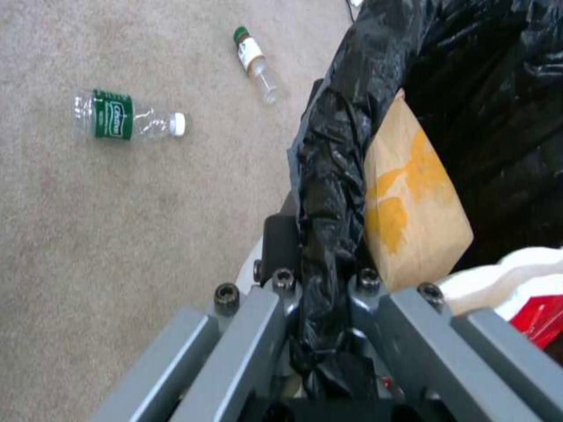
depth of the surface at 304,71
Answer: about 86.1 cm
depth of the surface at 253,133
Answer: about 66.9 cm
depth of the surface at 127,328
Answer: about 41.3 cm
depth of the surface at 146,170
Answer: about 51.5 cm
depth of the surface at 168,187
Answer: about 52.2 cm
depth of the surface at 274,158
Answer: about 67.3 cm
